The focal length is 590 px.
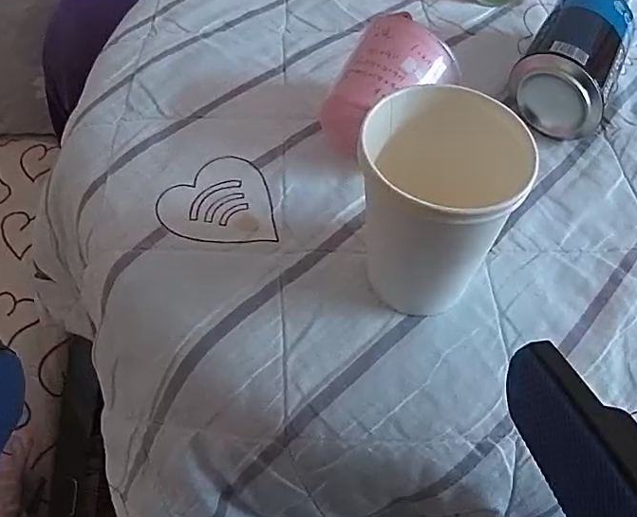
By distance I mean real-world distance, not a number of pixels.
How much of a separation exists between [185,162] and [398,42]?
14.0cm

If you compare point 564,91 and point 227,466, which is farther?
point 564,91

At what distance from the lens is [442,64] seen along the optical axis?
0.31 metres

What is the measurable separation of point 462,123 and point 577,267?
112mm

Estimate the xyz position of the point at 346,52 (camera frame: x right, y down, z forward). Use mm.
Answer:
(21, -142, 390)

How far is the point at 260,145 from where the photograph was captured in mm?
338

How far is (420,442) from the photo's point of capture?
0.25 m

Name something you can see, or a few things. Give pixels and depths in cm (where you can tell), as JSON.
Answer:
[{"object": "pink cup", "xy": [386, 79]}, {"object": "white paper cup", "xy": [434, 209], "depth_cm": 20.2}, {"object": "striped quilt", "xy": [275, 360], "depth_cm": 26.9}, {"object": "blue can", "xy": [571, 71], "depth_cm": 30.4}]

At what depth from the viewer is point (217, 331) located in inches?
10.91

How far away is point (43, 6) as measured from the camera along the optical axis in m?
0.88

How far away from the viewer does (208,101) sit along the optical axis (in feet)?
1.18

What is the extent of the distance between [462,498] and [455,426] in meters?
0.04

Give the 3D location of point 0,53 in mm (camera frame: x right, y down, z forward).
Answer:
(-554, -347, 867)

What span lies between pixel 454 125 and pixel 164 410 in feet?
0.66

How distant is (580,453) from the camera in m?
0.09

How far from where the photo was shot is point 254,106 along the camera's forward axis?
1.171ft

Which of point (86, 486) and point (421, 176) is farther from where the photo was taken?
point (86, 486)

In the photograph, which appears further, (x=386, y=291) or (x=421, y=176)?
(x=386, y=291)
